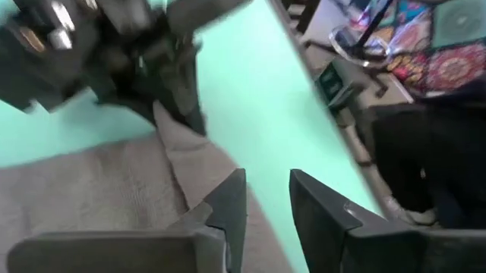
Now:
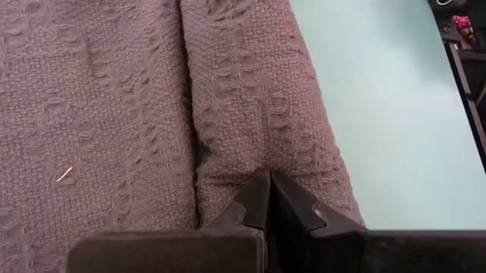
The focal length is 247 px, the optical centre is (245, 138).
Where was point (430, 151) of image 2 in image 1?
hidden
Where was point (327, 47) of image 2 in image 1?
[249, 153]
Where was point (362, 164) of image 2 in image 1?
[286, 235]
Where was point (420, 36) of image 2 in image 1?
[318, 127]
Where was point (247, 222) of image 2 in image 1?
on the gripper
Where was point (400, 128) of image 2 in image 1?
hidden
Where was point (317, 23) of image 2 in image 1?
[239, 137]
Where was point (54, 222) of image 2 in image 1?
out of view
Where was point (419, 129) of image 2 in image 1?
hidden
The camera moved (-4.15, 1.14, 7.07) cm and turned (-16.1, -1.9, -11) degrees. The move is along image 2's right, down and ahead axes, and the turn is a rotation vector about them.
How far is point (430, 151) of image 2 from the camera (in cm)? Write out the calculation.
In image 1: hidden, so can't triangulate
Depth: about 17.2 cm
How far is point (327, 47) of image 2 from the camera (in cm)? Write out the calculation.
In image 1: (249, 153)
Lens distortion: small
With the camera's turn undone = (249, 153) rotated by (16.1, 1.9, 11) degrees = (261, 84)
Parallax in x = 261 - 327 = -66 px
Pixels from centre = 261 - 245 = 16 px
Depth = (focal length * move right - pixels from centre * move ahead) / parallax = (247 * (-4.15) - 16 * 7.07) / (-66) = (-1025.05 - 113.12) / (-66) = -1138.17 / (-66) = 17.2 cm
